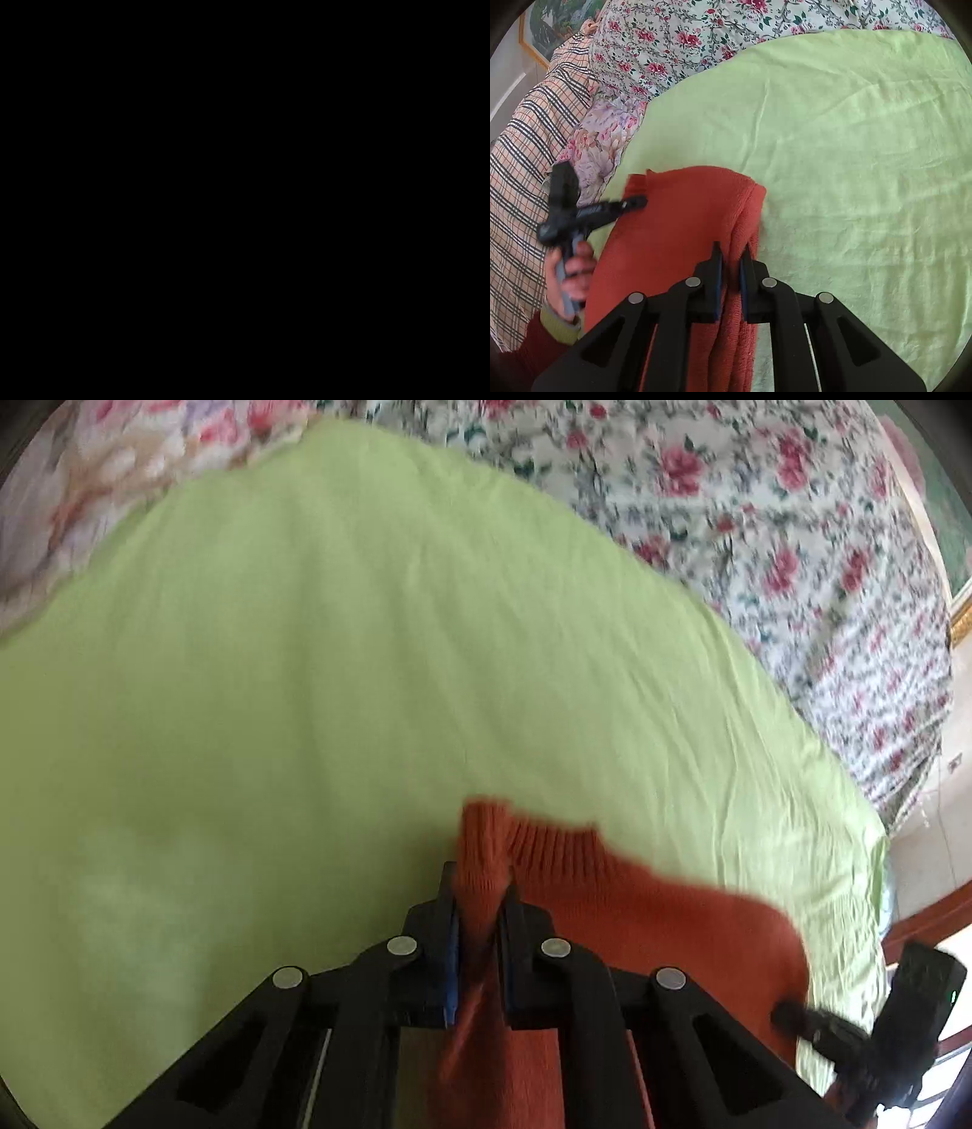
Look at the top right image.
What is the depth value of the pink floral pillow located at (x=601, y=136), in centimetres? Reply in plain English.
The z-distance from the camera to the pink floral pillow located at (x=601, y=136) is 43.9 centimetres.

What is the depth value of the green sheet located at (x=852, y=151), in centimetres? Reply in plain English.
The z-distance from the camera to the green sheet located at (x=852, y=151) is 13.4 centimetres.

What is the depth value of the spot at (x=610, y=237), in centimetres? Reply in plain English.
The z-distance from the camera to the spot at (x=610, y=237) is 21.4 centimetres.

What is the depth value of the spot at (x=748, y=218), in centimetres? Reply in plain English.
The z-distance from the camera to the spot at (x=748, y=218) is 11.1 centimetres.

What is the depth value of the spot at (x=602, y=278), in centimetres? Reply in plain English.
The z-distance from the camera to the spot at (x=602, y=278) is 17.7 centimetres.

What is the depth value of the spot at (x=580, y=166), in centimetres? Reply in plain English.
The z-distance from the camera to the spot at (x=580, y=166) is 42.6 centimetres.

